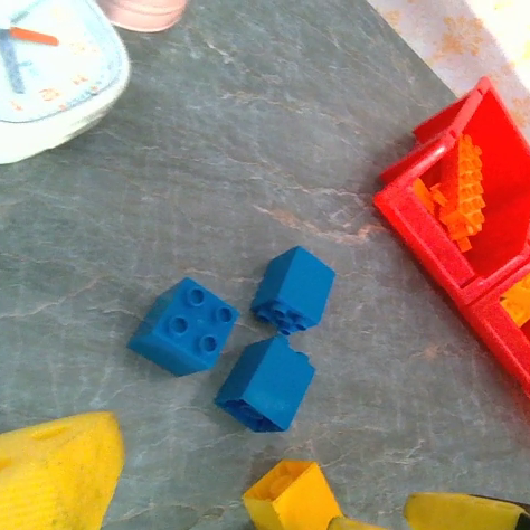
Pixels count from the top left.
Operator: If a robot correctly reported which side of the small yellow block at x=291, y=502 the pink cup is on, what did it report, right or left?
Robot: left
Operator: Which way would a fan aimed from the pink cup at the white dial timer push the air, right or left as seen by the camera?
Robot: left
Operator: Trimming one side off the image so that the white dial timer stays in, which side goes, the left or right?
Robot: right
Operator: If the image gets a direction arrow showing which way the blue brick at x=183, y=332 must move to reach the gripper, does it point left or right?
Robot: right
